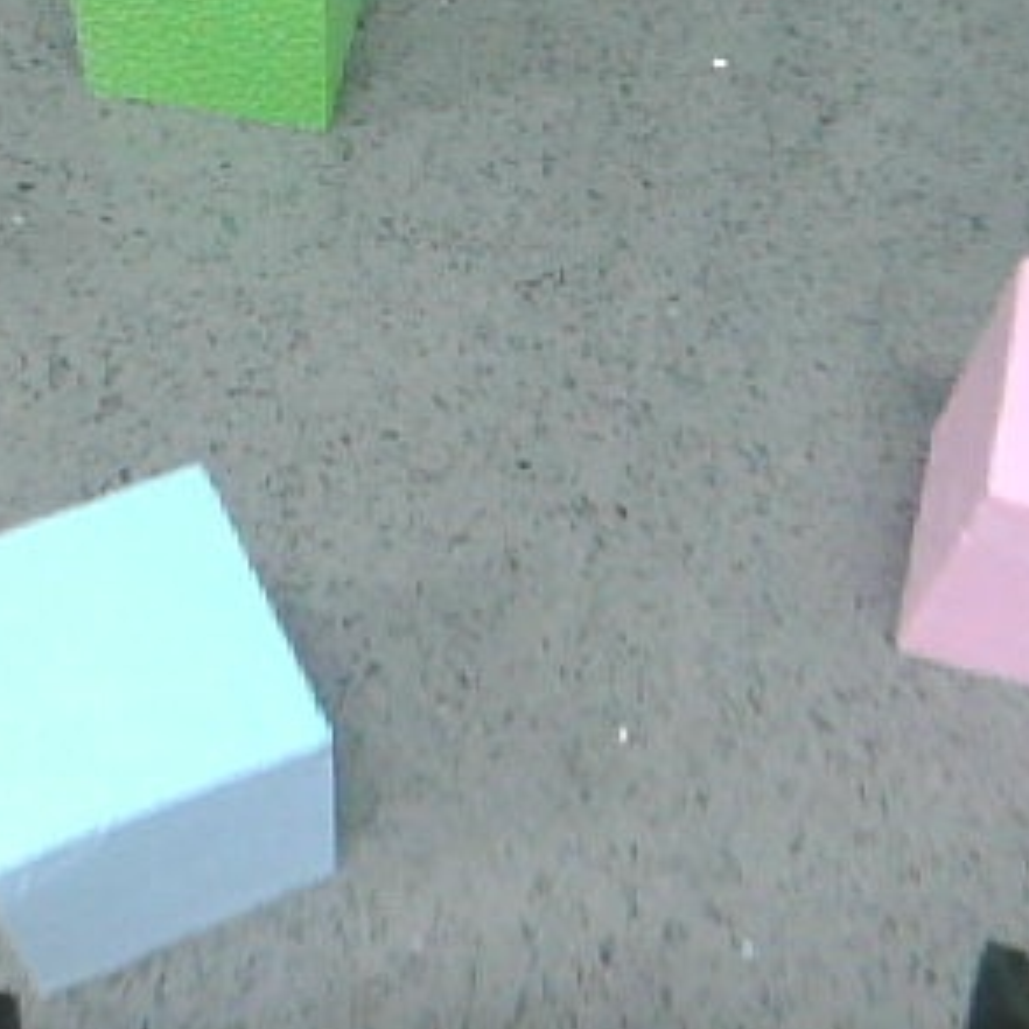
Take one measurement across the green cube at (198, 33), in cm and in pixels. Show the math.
Physical size ≈ 6.4 cm
Edge pixels: (82, 33), (351, 33)
Size in pixels = 351 − 82 = 269 px
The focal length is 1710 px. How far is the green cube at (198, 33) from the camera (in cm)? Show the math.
Distance = focal length × physical size ÷ size in pixels = 1710 × 6.4 ÷ 269 = 40.7 cm
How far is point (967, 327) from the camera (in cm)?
41.3
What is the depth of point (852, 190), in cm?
43.2
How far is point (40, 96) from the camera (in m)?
0.426
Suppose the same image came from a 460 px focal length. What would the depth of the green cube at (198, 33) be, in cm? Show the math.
Distance = focal length × physical size ÷ size in pixels = 460 × 6.4 ÷ 269 = 10.9 cm
